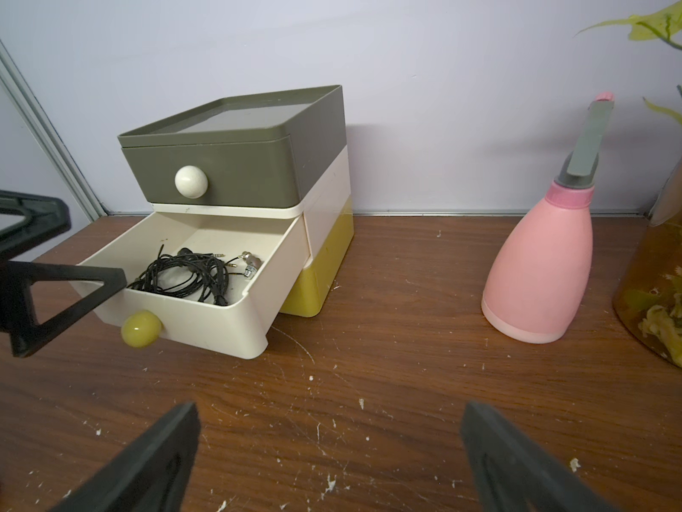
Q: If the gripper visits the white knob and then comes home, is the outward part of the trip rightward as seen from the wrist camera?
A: No
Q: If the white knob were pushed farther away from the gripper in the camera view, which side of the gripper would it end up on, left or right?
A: Left
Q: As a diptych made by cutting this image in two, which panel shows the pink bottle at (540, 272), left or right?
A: Right
